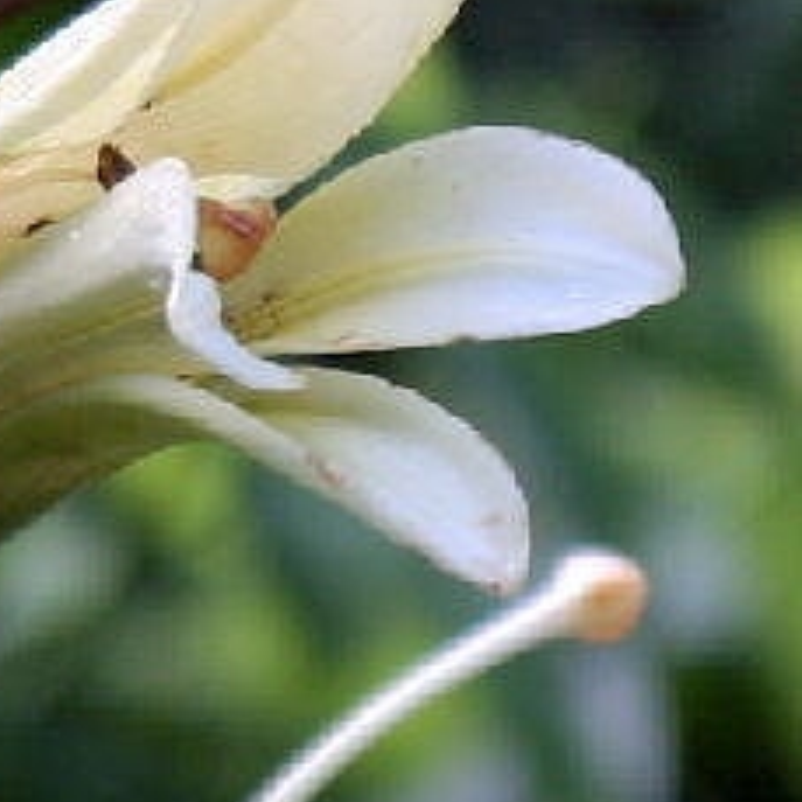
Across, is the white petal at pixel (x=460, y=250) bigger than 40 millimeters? nope
